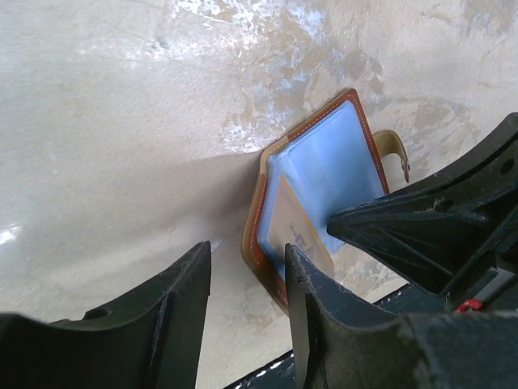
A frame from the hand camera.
Prompt: Should the hand be moved left or right to match up with the leather at pixel column 387, row 142? Answer in a sentence.
Response: For alignment with the leather at pixel column 387, row 142, the direction of travel is right.

Prompt: How far to go forward till I'm level with the leather at pixel column 387, row 142? Answer in a sentence.
Response: Along the tool axis, the leather at pixel column 387, row 142 sits beyond the tool tip by 108 mm.

